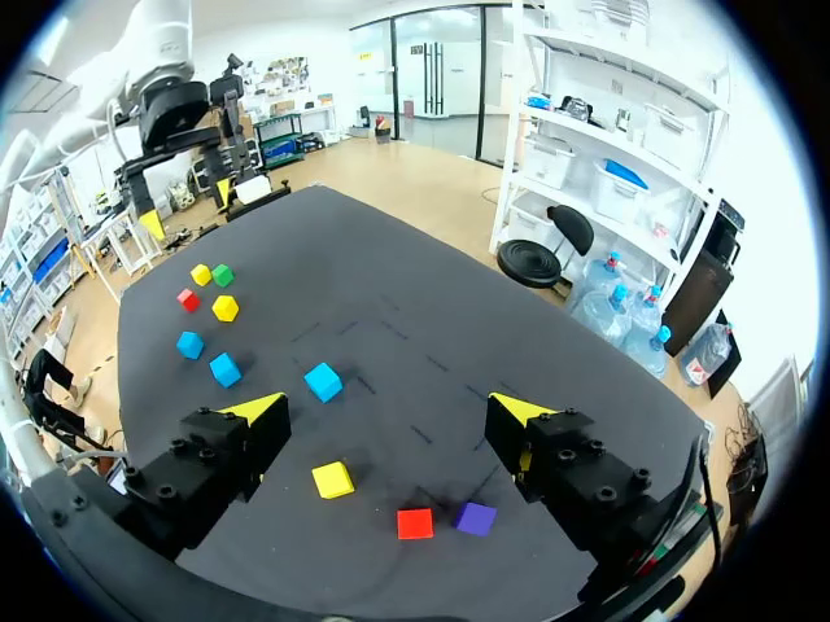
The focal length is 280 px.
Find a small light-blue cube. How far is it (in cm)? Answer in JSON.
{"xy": [324, 382], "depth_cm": 29.2}
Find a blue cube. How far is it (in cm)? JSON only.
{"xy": [226, 372], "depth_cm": 29.8}
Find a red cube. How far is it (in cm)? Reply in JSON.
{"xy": [413, 521], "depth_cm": 18.6}
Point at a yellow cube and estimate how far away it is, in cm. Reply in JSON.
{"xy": [332, 480], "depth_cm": 21.4}
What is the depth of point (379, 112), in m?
3.588
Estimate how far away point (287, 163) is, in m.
3.233
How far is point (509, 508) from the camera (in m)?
0.207
